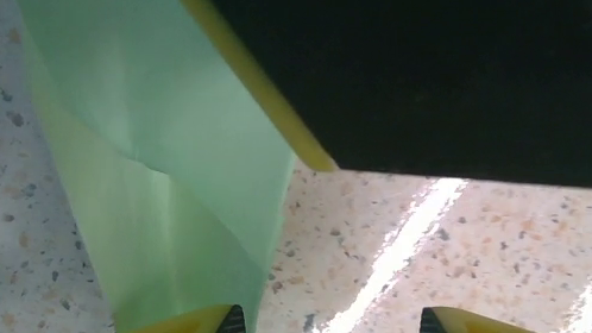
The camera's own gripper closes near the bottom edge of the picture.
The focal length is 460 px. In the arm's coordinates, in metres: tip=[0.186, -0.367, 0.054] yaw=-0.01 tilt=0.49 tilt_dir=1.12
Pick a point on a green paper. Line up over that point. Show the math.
Green paper: pixel (174, 164)
Where the gripper would land: (300, 271)
Error right in the image ≈ -0.034 m
Error up in the image ≈ 0.032 m
Image right, in the arm's axes = (cos(yaw), sin(yaw)) = (cos(-0.01), sin(-0.01)) = (1.000, -0.010)
Image up, in the arm's axes = (-sin(yaw), cos(yaw)) = (0.010, 1.000)
Move = error right × image right + error up × image up = -0.034 × (1.000, -0.010) + 0.032 × (0.010, 1.000) = (-0.034, 0.032) m
Target = tip + move = (0.186, -0.367) + (-0.034, 0.032) = (0.152, -0.335) m
Length of the move = √((-0.034)² + 0.032²) = 0.047 m
Lined up already (within 0.02 m)? 0.047 ≥ 0.02, so no
